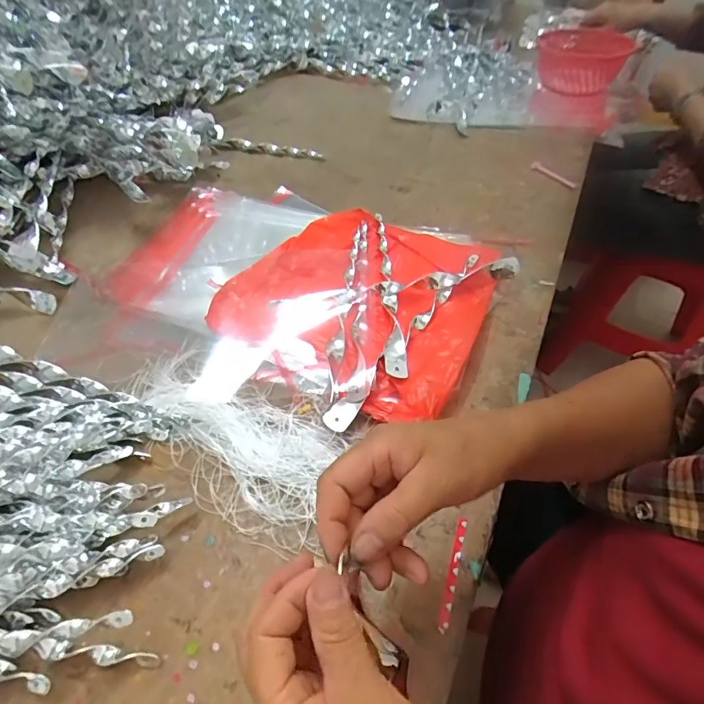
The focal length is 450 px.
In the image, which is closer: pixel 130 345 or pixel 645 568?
pixel 645 568

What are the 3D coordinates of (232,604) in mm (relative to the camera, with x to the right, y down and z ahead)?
(-90, 189, 341)

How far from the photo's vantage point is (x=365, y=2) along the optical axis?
1.101m

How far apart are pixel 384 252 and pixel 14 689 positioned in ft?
1.729

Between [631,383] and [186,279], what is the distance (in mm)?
482

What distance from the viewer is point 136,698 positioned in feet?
1.003

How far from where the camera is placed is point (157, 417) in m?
0.437

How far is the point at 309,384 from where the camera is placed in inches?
18.60

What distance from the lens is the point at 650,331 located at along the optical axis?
1.643 metres

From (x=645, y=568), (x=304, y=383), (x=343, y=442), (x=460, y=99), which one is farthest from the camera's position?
(x=460, y=99)

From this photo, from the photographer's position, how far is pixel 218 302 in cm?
51.9

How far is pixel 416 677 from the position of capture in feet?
1.025

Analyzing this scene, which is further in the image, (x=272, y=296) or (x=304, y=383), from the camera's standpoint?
(x=272, y=296)

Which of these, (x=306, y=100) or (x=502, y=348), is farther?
(x=306, y=100)

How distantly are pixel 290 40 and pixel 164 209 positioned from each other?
0.661m

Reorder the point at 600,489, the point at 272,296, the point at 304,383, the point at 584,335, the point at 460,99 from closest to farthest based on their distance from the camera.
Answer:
the point at 600,489, the point at 304,383, the point at 272,296, the point at 460,99, the point at 584,335

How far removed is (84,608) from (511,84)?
3.609ft

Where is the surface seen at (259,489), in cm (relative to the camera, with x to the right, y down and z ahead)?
(-8.0, 11.9, 39.5)

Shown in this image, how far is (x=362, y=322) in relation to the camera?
491 millimetres

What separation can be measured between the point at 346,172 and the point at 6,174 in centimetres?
47.8

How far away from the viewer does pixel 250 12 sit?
108.5 cm

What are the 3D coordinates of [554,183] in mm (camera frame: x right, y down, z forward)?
(322, -268, 724)

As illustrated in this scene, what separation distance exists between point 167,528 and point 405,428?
240mm
